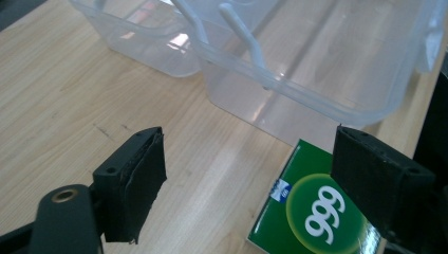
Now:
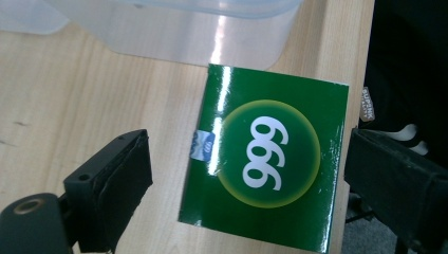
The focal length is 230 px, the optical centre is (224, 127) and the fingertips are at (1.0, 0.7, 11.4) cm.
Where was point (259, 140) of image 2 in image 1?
[322, 201]
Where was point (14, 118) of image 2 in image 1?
[122, 121]
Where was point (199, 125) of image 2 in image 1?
[282, 176]
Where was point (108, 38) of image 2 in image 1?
[212, 92]
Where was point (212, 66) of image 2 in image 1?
[300, 139]
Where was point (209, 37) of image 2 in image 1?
[288, 118]
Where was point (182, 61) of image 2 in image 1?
[260, 128]
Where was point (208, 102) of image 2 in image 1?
[293, 162]
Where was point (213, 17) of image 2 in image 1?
[298, 106]
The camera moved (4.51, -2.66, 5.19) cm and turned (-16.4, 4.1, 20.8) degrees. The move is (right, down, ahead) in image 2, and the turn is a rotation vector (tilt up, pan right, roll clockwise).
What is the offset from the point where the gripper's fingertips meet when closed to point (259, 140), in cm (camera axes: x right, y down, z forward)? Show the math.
In image 1: (322, 201)
Lens distortion: small
With the camera's turn undone = (322, 201) rotated by (16.4, -4.1, -20.8) degrees = (308, 99)
Disparity in x = 308 - 259 = 49 px
Pixels from centre = 308 - 224 = 84 px
Depth = (focal length * move right - pixels from centre * move ahead) / disparity = (230 * 4.51 - 84 * 5.19) / 49 = (1037.3 - 435.96) / 49 = 601.34 / 49 = 12.3 cm
Right of the camera = (x - centre x) * depth / focal length = (259 - 224) * 12.3 / 230 = 1.9 cm
Down from the camera = (y - centre y) * depth / focal length = (140 - 127) * 12.3 / 230 = 0.7 cm
Offset = (right, down, depth) - fingertips = (1.9, 0.7, 12.3) - (1.0, 0.7, 11.4) = (0.9, 0.0, 0.9) cm
If I closed now, would that point be between the fingertips? maybe
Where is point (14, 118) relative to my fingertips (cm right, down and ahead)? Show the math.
In image 1: (122, 121)
Lens distortion: small
With the camera's turn undone = (122, 121) rotated by (16.4, -4.1, -20.8) degrees = (92, 96)
Disparity in x = 92 - 14 = 78 px
Pixels from centre = 92 - 224 = -132 px
Depth = (focal length * move right - pixels from centre * move ahead) / disparity = (230 * 4.51 - (-132) * 5.19) / 78 = (1037.3 - (-685.08)) / 78 = 1722.38 / 78 = 22.1 cm
Right of the camera ~ -20.4 cm
Down from the camera ~ -0.9 cm
Offset = (right, down, depth) - fingertips = (-20.4, -0.9, 22.1) - (1.0, 0.7, 11.4) = (-21.4, -1.6, 10.7) cm
If I closed now, would that point be between the fingertips? no
